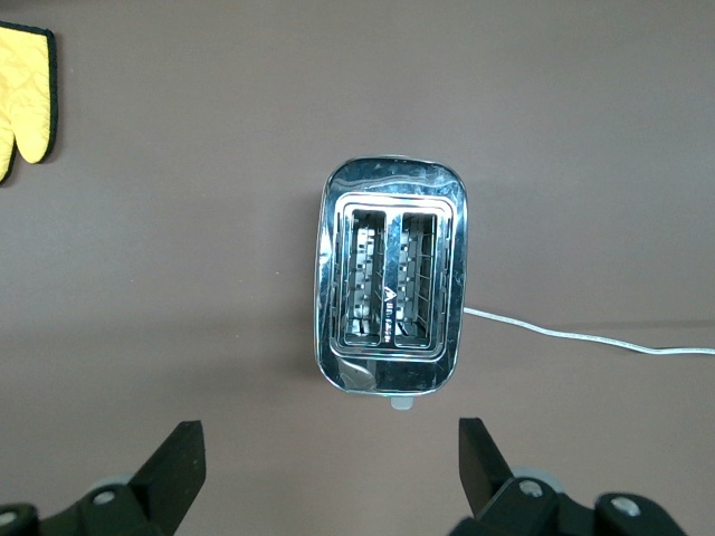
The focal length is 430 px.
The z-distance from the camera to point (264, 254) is 24.5 inches.
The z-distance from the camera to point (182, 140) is 24.1 inches.
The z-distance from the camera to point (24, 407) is 24.6 inches.
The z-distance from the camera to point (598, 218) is 24.6 inches.
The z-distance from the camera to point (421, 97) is 24.2 inches.
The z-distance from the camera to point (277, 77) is 24.0 inches.
